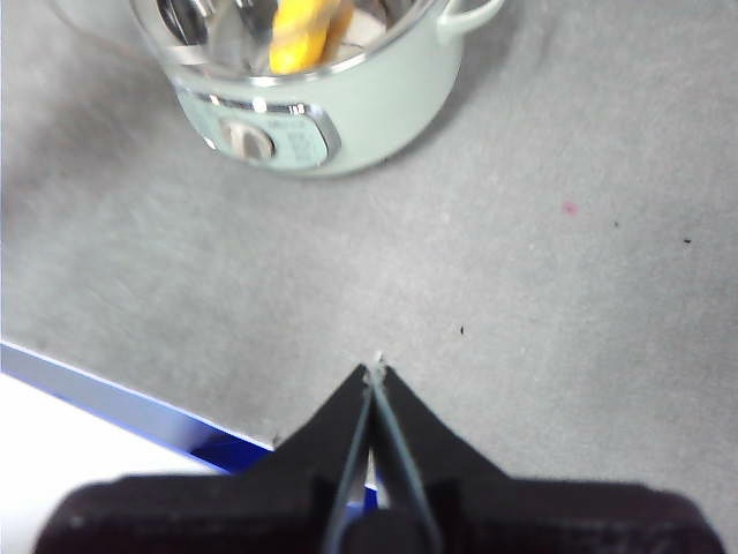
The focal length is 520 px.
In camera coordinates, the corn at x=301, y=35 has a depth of 408 mm.
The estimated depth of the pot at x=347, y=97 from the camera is 348 mm.
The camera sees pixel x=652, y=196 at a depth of 417 mm.
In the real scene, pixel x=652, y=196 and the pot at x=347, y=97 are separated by 255 mm, point to point.
